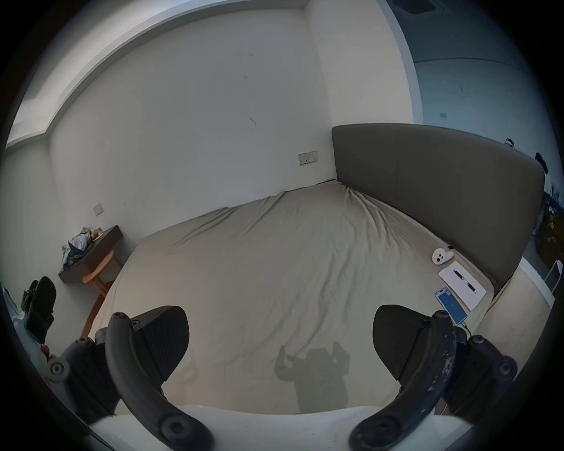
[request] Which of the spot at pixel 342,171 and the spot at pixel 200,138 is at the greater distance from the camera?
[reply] The spot at pixel 342,171.
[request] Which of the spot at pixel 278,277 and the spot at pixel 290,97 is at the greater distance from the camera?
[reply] The spot at pixel 290,97.
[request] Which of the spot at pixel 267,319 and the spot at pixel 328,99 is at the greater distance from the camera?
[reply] The spot at pixel 328,99.
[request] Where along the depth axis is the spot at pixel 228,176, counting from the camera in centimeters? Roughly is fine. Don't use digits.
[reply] One hundred twenty-eight centimetres.
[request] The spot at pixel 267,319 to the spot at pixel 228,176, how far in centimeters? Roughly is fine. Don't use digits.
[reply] One hundred thirteen centimetres.
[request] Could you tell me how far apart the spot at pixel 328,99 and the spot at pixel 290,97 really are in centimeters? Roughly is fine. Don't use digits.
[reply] Thirty-four centimetres.
